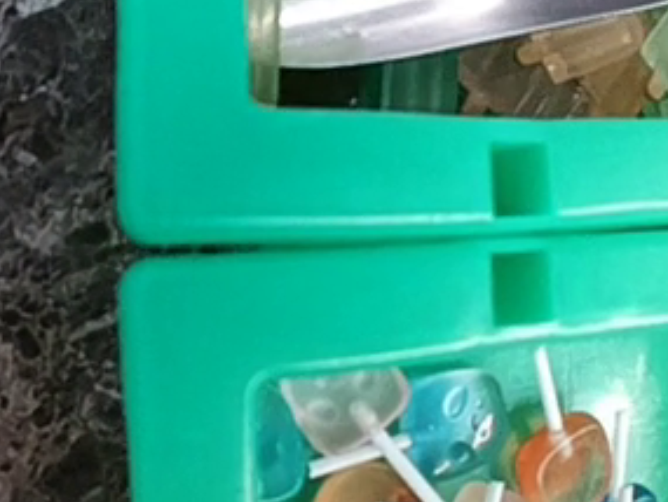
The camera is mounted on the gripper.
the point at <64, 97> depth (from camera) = 5 in.
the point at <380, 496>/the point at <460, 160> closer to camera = The point at <460, 160>.
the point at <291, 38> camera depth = 5 in.
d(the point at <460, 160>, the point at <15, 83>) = 4 in.
